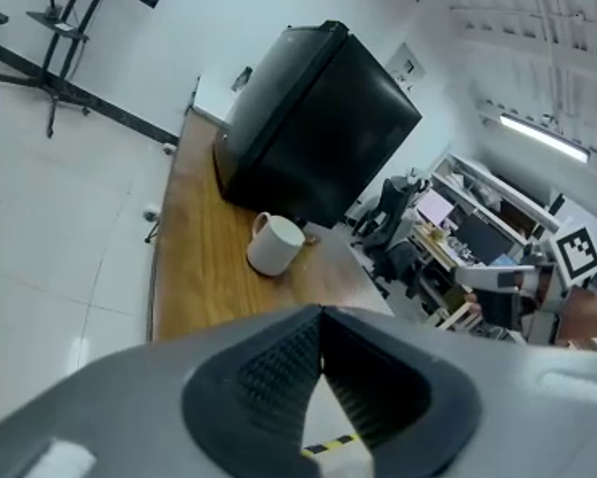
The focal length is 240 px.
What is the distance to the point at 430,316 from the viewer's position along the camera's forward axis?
247.5cm

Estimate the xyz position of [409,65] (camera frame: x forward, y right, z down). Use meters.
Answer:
(1.937, 1.149, -1.765)

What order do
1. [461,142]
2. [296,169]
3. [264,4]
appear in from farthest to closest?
[461,142]
[264,4]
[296,169]

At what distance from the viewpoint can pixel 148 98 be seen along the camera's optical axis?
5.493ft

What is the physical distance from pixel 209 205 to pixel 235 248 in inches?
5.01

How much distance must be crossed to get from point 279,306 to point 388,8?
2.726 m

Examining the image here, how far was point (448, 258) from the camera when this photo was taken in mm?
2152

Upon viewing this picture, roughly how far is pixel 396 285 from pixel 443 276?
3.340 feet

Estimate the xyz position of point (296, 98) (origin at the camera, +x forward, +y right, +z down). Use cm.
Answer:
(45.7, -0.7, -29.5)

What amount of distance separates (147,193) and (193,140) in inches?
39.38

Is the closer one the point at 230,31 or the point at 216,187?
the point at 216,187

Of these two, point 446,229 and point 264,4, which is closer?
point 264,4

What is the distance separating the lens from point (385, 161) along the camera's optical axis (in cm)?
66.4

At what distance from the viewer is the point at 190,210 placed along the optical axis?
1.548 feet

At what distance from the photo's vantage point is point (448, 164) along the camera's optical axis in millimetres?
3303

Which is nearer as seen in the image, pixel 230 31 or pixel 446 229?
pixel 230 31

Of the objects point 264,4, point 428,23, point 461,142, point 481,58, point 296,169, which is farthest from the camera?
point 461,142

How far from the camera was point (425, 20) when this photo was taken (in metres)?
1.661

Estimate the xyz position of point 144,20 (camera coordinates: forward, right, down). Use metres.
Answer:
(1.228, -1.250, -1.600)

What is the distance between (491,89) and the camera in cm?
239.0

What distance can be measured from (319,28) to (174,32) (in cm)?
179.0

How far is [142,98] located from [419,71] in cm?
276.0

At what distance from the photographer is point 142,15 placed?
1196mm
